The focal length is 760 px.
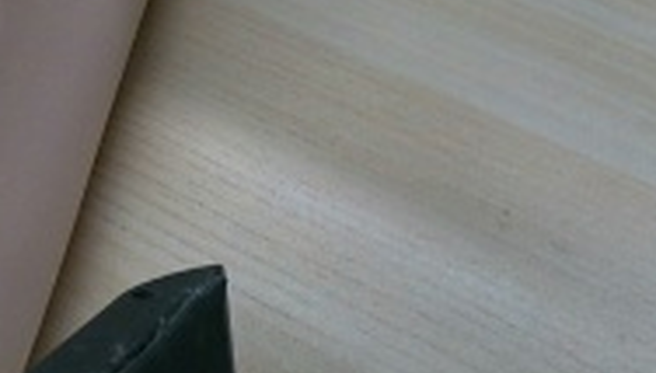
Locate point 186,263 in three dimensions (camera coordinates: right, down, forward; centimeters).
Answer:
(-2.2, 1.3, 12.8)

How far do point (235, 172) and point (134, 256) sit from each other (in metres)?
0.022

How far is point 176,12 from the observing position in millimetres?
162

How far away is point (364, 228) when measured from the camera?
12.6 centimetres

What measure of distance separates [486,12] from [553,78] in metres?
0.021

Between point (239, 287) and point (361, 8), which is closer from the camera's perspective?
point (239, 287)

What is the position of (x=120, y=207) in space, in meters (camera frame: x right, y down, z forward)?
(-0.034, 0.004, 0.137)

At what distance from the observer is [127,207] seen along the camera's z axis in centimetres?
13.6

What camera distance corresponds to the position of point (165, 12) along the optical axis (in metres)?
0.163

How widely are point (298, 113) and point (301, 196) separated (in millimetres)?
18

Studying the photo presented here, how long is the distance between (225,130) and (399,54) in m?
0.035

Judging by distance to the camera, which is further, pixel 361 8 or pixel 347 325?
pixel 361 8

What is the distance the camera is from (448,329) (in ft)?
0.369

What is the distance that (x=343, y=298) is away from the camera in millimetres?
119

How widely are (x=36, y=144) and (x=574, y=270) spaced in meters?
0.083

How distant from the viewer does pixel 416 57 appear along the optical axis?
0.145 m

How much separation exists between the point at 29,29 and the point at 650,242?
10.0cm

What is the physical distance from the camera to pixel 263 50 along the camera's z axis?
0.153 m

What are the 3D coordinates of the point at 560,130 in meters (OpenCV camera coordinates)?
(0.041, -0.010, 0.130)

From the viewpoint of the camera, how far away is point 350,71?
0.146 metres

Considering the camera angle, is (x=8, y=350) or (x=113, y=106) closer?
(x=8, y=350)
